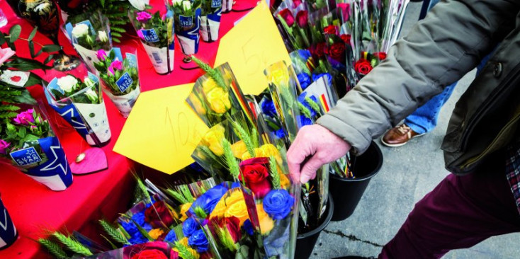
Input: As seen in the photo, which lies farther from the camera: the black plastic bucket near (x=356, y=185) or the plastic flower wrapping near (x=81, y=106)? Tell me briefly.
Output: That would be the black plastic bucket.
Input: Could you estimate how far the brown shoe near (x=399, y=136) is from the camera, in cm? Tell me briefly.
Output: Its depth is about 179.1 cm.
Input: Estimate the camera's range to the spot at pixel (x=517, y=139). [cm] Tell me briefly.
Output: 85.2 cm from the camera.
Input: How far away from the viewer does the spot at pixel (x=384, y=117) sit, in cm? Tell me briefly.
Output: It's 87.0 cm away.
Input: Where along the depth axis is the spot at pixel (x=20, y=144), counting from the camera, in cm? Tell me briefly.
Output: Close to 76.9 cm.
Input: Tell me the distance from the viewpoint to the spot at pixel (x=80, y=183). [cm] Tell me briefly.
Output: Roughly 88.1 cm.
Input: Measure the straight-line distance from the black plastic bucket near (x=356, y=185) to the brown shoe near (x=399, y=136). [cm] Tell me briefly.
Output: 66.2 cm
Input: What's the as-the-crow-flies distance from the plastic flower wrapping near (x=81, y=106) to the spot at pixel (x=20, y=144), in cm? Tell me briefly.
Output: They're about 14.0 cm apart.
